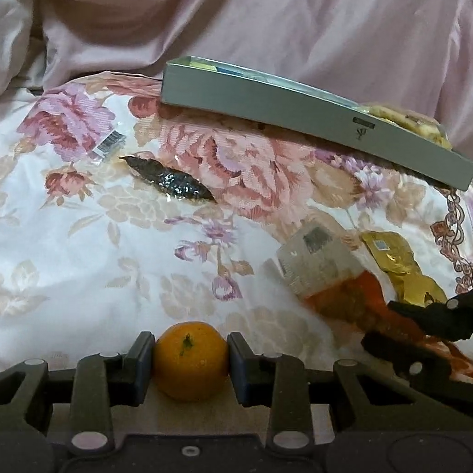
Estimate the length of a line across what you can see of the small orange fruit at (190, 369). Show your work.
Actual span ≈ 3.3 cm
Edges: (190, 321), (190, 401)
Span in pixels = 401 - 321 = 80 px
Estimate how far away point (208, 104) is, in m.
0.271
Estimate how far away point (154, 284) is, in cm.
19.9
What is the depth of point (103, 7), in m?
0.346
